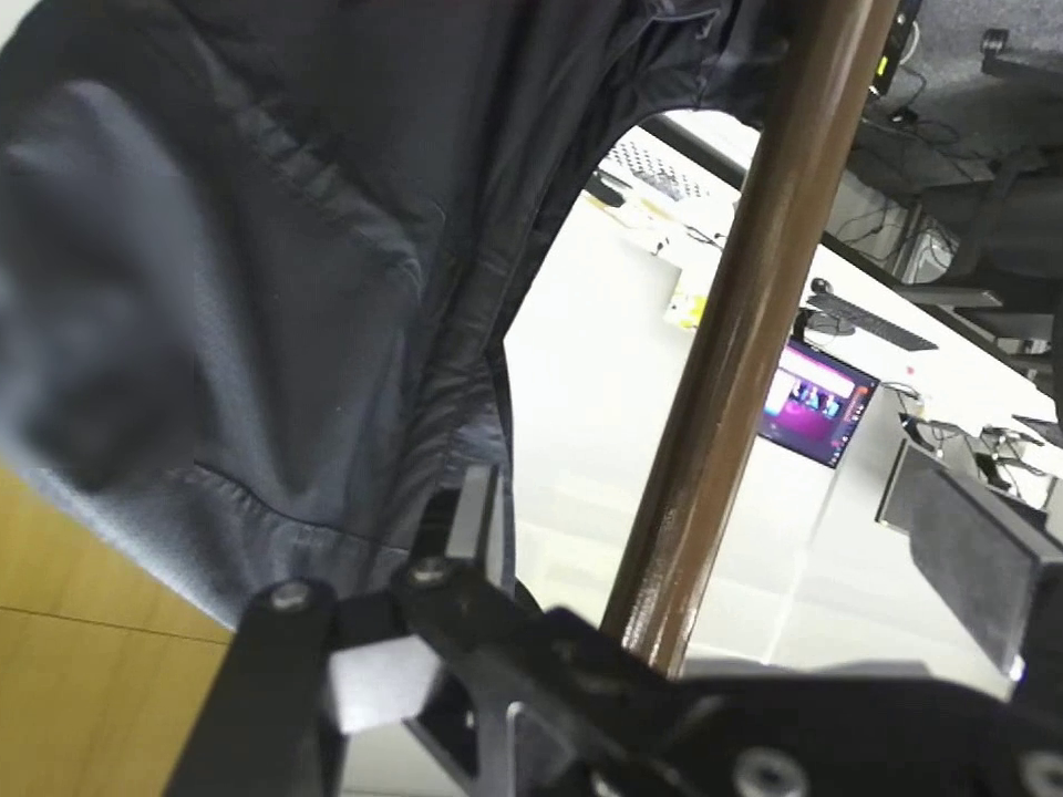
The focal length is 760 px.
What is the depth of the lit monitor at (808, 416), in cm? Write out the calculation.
True span ~ 34.8 cm
Edge pixels: (793, 451), (833, 360)
Span in pixels = sqrt((833 - 793)**2 + (451 - 360)**2) = 99 px
Depth = focal length * true span / span in pixels = 760 * 34.8 / 99 = 267.2 cm
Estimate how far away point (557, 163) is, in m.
0.294
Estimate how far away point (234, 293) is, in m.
0.246
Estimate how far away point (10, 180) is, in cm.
21.4
